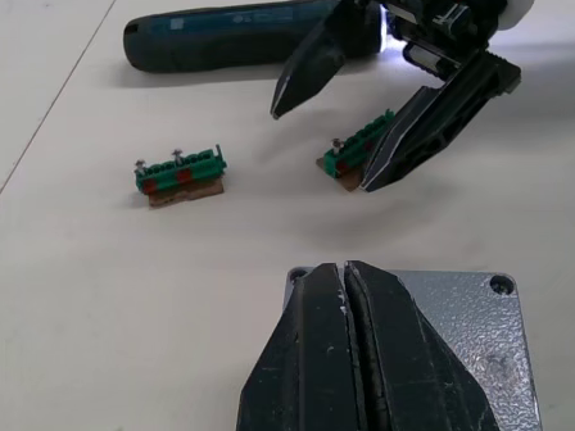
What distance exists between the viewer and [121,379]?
21.7cm

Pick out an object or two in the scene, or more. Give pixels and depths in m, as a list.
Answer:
- electric screwdriver [247, 31]: 0.327 m

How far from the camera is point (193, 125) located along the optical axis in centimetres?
32.0

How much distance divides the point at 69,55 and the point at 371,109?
234 mm

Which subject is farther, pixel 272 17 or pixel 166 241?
pixel 272 17

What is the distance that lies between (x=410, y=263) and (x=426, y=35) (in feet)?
0.349

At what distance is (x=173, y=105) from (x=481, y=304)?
0.792 ft

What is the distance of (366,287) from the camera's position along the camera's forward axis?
80mm

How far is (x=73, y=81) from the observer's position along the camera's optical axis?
1.193 ft

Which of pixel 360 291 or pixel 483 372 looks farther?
pixel 483 372

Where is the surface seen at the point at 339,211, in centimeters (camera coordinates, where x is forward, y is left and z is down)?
(26.4, -2.7, -0.2)

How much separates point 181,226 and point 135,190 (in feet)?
0.135

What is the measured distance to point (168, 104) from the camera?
1.102ft

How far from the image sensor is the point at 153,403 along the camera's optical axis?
20.8 cm

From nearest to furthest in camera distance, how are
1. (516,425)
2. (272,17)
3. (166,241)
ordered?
(516,425) → (166,241) → (272,17)

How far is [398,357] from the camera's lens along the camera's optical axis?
6.5cm

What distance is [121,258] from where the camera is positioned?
0.259 meters

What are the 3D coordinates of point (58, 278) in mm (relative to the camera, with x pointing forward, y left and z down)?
(255, 116, 32)
